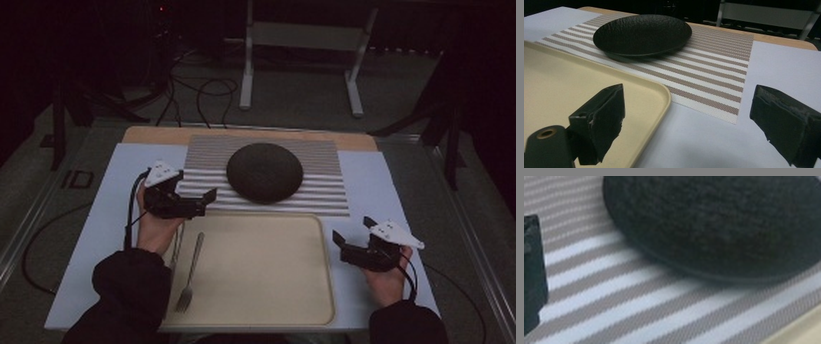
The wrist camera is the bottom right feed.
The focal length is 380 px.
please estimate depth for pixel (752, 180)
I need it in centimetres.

Roughly 36.5 cm.

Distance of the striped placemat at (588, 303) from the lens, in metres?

That's 0.264 m.

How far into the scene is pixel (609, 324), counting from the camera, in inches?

About 10.0 in from the camera.

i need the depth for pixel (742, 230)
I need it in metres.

Close to 0.317 m.

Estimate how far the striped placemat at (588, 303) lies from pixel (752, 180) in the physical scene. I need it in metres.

Somewhere around 0.202 m.

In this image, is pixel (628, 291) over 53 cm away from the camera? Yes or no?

no

